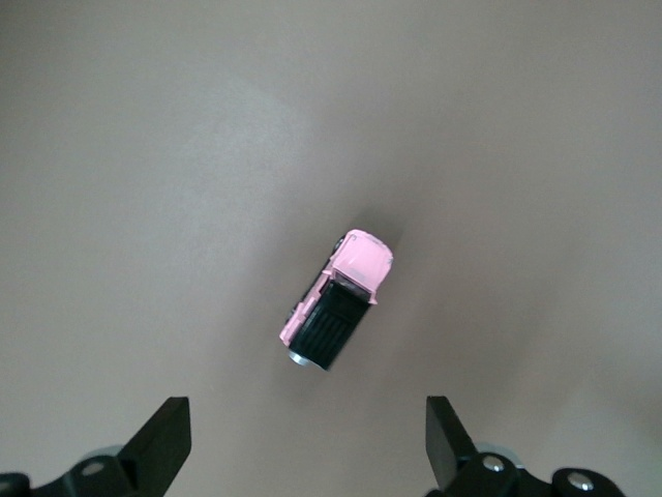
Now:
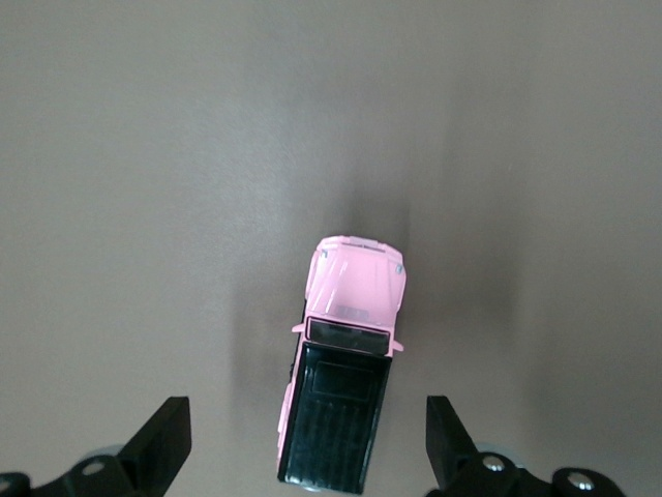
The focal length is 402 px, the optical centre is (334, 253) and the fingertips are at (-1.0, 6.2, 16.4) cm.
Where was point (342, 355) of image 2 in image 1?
[347, 294]
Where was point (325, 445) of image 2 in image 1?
[320, 337]
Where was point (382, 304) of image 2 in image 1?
[373, 277]
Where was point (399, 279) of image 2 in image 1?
[387, 267]
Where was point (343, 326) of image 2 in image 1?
[350, 280]
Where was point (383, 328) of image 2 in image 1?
[370, 289]
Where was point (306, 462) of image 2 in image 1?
[306, 342]
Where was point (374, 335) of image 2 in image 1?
[365, 291]
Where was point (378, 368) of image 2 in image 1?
[362, 306]
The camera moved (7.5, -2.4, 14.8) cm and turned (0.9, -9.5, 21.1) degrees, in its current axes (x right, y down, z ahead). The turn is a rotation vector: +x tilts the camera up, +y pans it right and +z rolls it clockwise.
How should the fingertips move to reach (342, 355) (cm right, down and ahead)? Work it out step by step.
In image 1: (347, 294)
Lens distortion: small
With the camera's turn undone = (347, 294) rotated by (-0.9, 9.5, -21.1) degrees = (429, 281)
Shift in x = 429 - 342 = 87 px
Pixels from centre = 429 - 334 = 95 px
Depth = (focal length * move right - pixels from centre * move ahead) / shift = (402 * 7.5 - 95 * 14.8) / 87 = (3015 - 1406) / 87 = 1609 / 87 = 18.5 cm
Right of the camera = (x - centre x) * depth / focal length = (342 - 334) * 18.5 / 402 = 0.4 cm
Down from the camera = (y - centre y) * depth / focal length = (355 - 253) * 18.5 / 402 = 4.7 cm
From the fingertips = (right, down, depth) - fingertips = (0.4, 4.7, 18.5) - (-1.0, 6.2, 16.4) = (1.4, -1.5, 2.1) cm
Between the fingers? no
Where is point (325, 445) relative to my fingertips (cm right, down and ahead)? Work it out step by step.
In image 1: (320, 337)
Lens distortion: small
With the camera's turn undone = (320, 337) rotated by (-0.9, 9.5, -21.1) degrees = (419, 332)
Shift in y = 332 - 445 = -113 px
Pixels from centre = 332 - 253 = 79 px
Depth = (focal length * move down - pixels from centre * move ahead) / shift = (402 * (-2.4) - 79 * 14.8) / (-113) = (-964.8 - 1169.2) / (-113) = -2134 / (-113) = 18.9 cm
Right of the camera = (x - centre x) * depth / focal length = (325 - 334) * 18.9 / 402 = -0.4 cm
Down from the camera = (y - centre y) * depth / focal length = (445 - 253) * 18.9 / 402 = 9.0 cm
From the fingertips = (right, down, depth) - fingertips = (-0.4, 9.0, 18.9) - (-1.0, 6.2, 16.4) = (0.6, 2.8, 2.5) cm
Between the fingers? no
